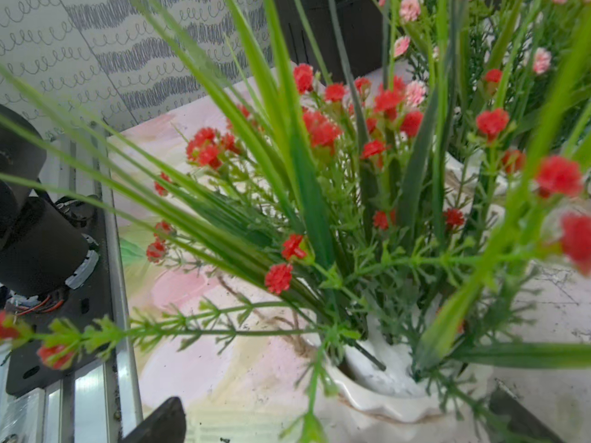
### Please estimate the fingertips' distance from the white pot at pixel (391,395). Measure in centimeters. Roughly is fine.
4

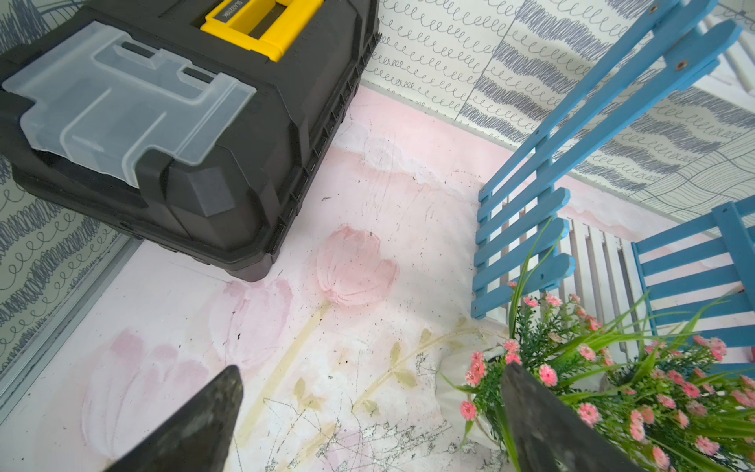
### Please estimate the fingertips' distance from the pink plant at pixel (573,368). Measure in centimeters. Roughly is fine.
20

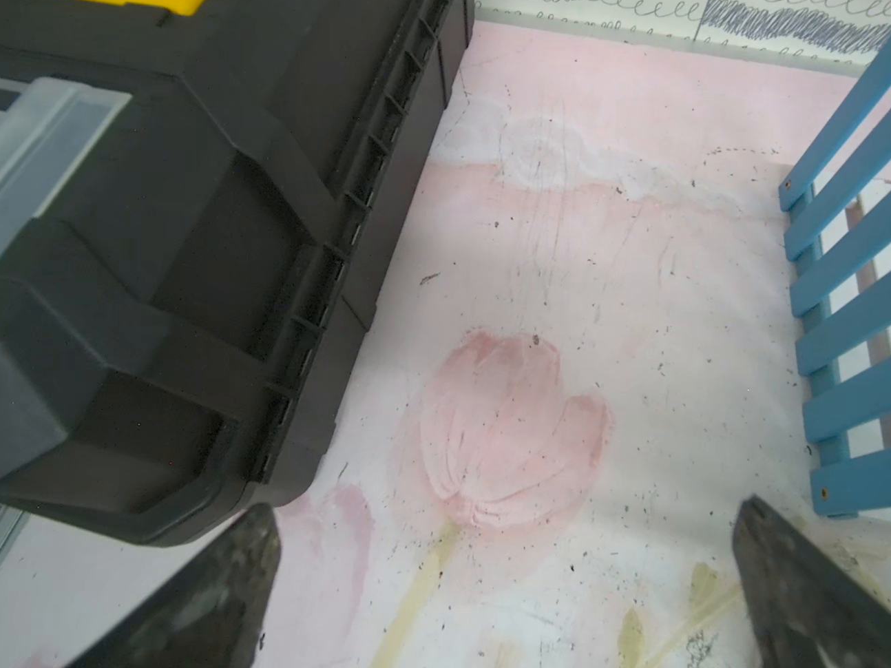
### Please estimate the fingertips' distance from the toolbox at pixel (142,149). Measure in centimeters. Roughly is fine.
14

